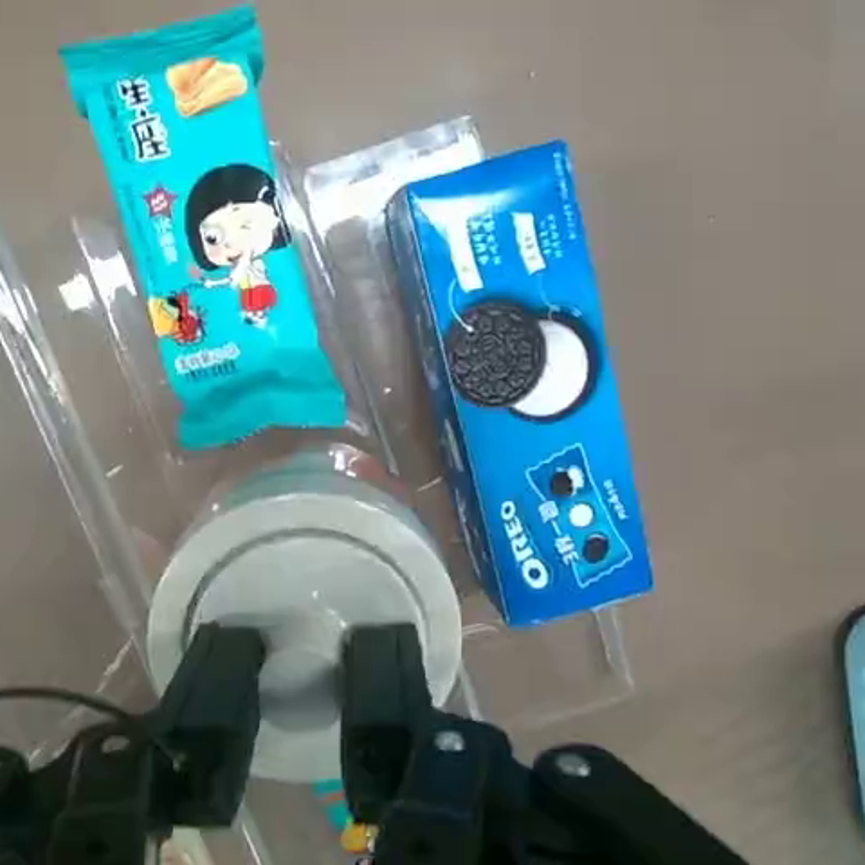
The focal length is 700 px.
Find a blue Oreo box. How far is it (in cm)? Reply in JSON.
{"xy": [487, 238], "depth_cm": 24.7}
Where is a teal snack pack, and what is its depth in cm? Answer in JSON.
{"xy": [168, 98], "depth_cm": 19.4}
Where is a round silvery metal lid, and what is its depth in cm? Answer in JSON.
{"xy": [303, 563], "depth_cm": 16.0}
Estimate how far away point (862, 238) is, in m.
0.34
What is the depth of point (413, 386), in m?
0.34
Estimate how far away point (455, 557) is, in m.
0.35
